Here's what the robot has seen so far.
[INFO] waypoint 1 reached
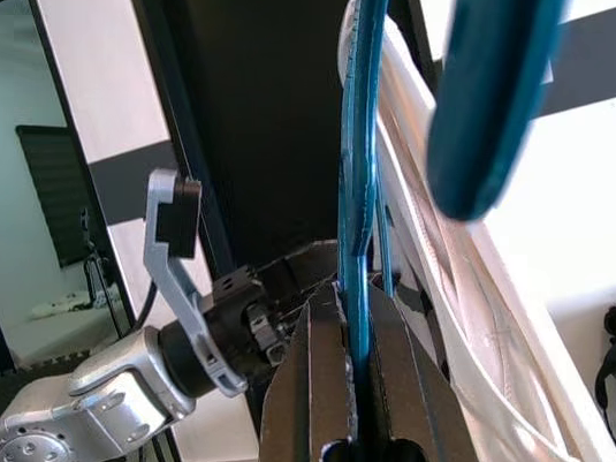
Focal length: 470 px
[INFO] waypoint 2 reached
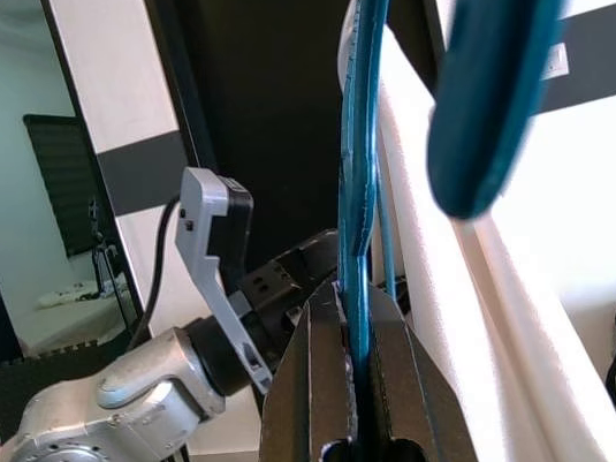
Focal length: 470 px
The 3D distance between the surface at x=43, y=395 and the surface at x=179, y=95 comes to 105.4 centimetres.
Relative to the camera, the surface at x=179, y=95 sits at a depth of 119.7 centimetres.
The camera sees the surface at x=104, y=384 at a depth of 24.6 centimetres.
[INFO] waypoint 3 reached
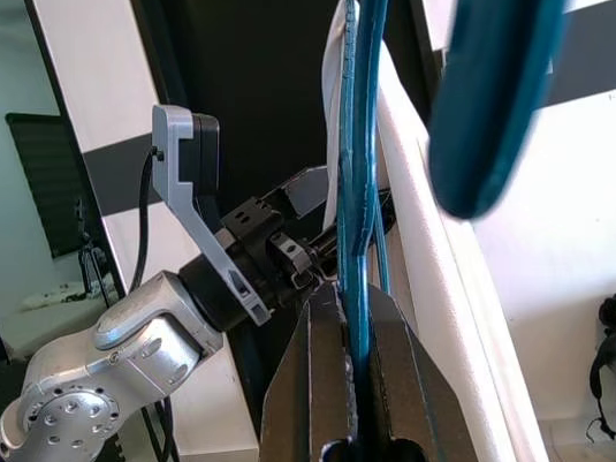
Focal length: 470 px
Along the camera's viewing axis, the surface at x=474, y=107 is 8.4 centimetres out.
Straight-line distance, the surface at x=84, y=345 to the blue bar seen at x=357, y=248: 22.4 centimetres.
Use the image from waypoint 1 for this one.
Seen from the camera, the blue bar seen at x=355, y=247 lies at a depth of 8.5 centimetres.
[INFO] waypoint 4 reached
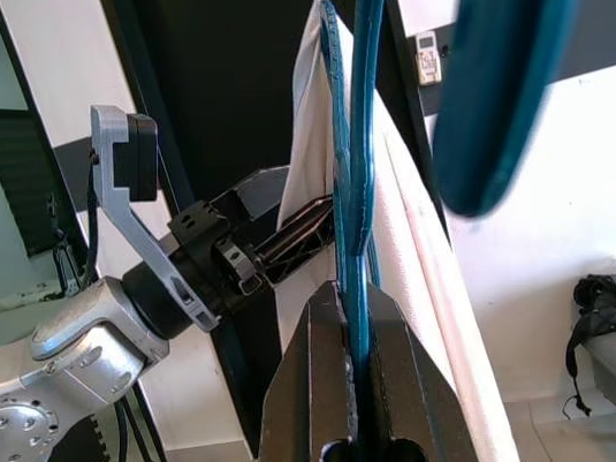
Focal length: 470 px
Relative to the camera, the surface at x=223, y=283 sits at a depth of 23.7 centimetres.
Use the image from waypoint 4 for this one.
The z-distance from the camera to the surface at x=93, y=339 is 23.8 centimetres.
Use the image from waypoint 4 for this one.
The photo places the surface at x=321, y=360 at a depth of 7.4 centimetres.
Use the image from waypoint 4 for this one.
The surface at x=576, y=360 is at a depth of 112.1 centimetres.
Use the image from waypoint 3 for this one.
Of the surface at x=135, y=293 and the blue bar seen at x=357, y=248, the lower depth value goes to the blue bar seen at x=357, y=248.
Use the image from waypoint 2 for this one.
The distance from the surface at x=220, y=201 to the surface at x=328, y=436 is 15.3 centimetres.
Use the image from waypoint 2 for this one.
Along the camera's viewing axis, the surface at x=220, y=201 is 20.4 centimetres out.
